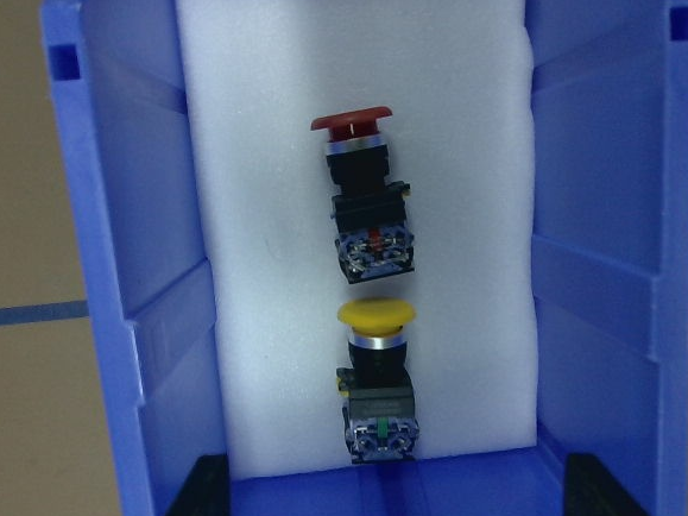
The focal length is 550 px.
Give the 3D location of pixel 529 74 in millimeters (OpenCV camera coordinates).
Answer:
(92, -92, 274)

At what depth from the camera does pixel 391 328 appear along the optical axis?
26.8cm

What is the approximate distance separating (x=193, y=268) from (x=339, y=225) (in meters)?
0.071

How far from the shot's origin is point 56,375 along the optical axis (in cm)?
32.3

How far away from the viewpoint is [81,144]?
171mm

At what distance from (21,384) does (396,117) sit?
0.860ft

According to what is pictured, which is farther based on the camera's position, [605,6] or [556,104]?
[556,104]

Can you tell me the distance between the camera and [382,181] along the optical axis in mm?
256

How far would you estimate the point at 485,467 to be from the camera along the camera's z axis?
29.5cm

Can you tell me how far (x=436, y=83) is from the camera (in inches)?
10.82

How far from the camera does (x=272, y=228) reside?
284mm

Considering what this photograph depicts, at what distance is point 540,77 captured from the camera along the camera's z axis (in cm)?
26.5

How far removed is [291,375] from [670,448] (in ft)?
0.586

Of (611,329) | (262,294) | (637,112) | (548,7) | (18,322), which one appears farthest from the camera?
(18,322)

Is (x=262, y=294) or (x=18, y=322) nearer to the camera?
(x=262, y=294)

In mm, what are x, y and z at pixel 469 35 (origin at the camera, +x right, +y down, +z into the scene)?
(62, -110, 271)

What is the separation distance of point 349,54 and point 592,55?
0.112m

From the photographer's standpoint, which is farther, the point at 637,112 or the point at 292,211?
the point at 292,211

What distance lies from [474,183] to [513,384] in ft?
0.369

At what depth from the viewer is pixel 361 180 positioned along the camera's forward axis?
0.253 metres

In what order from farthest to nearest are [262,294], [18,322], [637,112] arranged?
[18,322], [262,294], [637,112]

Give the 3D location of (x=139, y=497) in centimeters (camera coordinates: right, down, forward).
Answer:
(-7.0, 8.2, 18.9)

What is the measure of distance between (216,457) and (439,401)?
0.602ft
